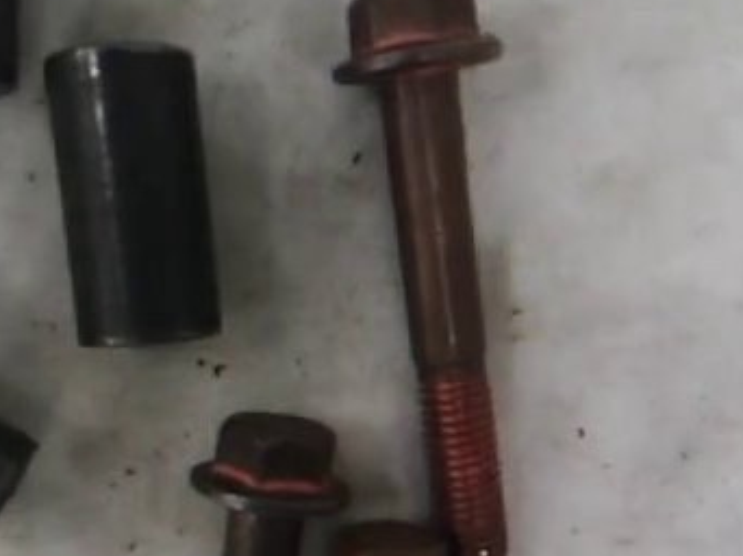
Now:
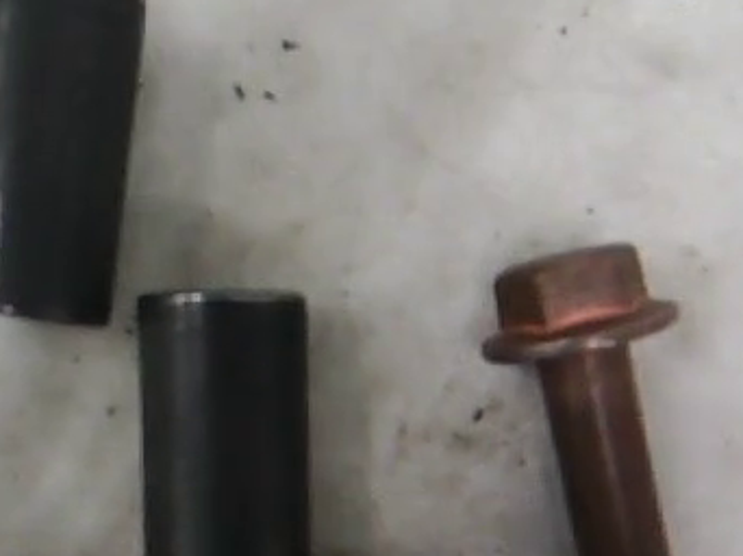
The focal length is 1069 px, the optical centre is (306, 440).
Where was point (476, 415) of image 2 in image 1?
[355, 158]
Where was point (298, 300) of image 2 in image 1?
[186, 55]
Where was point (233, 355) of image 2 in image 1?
[124, 98]
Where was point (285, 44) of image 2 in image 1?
out of view
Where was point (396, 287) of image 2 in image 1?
[275, 46]
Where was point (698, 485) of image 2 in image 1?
[558, 209]
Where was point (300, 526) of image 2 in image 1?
[200, 253]
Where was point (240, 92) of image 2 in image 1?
out of view
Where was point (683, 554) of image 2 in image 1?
[548, 272]
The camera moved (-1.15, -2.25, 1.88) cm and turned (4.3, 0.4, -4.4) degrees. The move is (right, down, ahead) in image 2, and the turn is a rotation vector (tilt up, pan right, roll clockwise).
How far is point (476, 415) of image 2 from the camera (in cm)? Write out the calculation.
Same point in image 1: (355, 158)
Lens distortion: small
Without the rotation = (355, 158) rotated by (-4.3, -0.4, 4.4) degrees = (365, 247)
Shift in y = 247 - 415 = -168 px
Pixels from centre = 247 - 440 = -193 px
Depth = (focal length · move down - pixels from centre · move ahead) / shift = (1069 · (-2.25) - (-193) · 1.88) / (-168) = (-2405.25 - (-362.84)) / (-168) = -2042.41 / (-168) = 12.2 cm
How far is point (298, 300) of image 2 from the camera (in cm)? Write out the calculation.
Same point in image 1: (186, 55)
Lens distortion: small
Without the rotation = (186, 55) rotated by (-4.3, -0.4, 4.4) degrees = (208, 135)
Shift in y = 135 - 300 = -165 px
Pixels from centre = 135 - 440 = -305 px
Depth = (focal length · move down - pixels from centre · move ahead) / shift = (1069 · (-2.25) - (-305) · 1.88) / (-165) = (-2405.25 - (-573.4)) / (-165) = -1831.85 / (-165) = 11.1 cm
